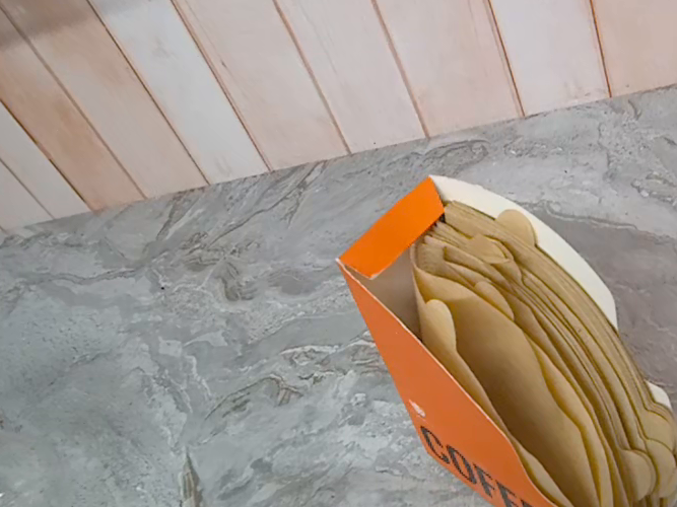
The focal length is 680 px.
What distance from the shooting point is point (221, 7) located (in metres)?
0.537

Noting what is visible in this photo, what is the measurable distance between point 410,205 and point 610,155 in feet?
0.682

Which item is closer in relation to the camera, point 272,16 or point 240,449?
point 240,449

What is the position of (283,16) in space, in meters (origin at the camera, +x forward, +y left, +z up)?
(0.522, 0.031, 0.154)

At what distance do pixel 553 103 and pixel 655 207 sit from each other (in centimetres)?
14.0

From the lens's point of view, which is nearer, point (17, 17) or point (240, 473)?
point (240, 473)

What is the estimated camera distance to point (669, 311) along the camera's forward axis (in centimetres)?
31.0

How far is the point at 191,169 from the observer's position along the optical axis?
64.7 centimetres

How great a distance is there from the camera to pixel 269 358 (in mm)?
439

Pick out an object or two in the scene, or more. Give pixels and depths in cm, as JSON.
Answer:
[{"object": "orange COFFEE box", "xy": [405, 338], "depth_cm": 24.0}, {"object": "coffee filter", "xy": [531, 359], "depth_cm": 22.9}]

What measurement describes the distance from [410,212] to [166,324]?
0.298m

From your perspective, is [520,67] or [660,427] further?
[520,67]

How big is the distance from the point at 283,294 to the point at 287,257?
1.53 inches

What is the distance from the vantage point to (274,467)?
372mm

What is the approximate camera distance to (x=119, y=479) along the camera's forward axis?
16.90 inches

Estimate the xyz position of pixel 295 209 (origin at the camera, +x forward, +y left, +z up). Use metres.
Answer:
(0.550, 0.027, 0.029)

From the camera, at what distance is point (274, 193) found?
22.99 inches

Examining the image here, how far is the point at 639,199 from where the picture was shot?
0.374 m
